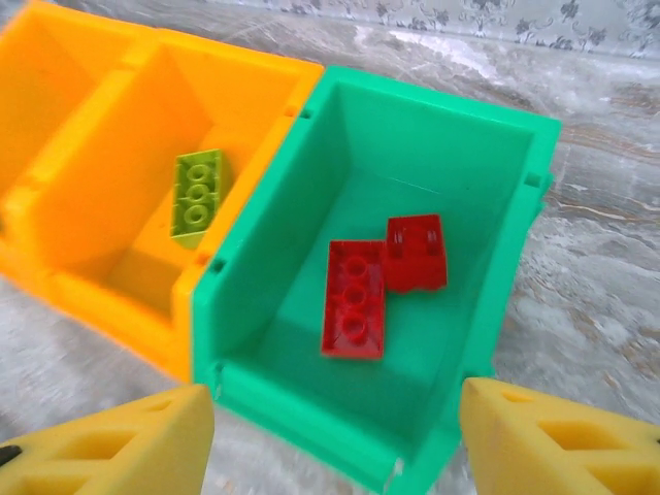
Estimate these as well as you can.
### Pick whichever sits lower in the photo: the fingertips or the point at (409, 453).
The point at (409, 453)

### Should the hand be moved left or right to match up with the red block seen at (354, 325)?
Right

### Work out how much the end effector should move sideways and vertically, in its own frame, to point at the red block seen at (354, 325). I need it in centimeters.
Right: 1.1 cm, down: 5.6 cm

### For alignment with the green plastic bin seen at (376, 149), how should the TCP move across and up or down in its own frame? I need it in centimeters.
Right: 2.7 cm, up: 2.2 cm

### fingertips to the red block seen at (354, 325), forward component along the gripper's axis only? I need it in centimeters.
Approximately 10.6 cm

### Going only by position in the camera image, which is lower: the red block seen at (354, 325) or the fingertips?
The fingertips

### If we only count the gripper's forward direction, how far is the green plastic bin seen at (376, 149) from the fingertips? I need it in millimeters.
Approximately 175 mm

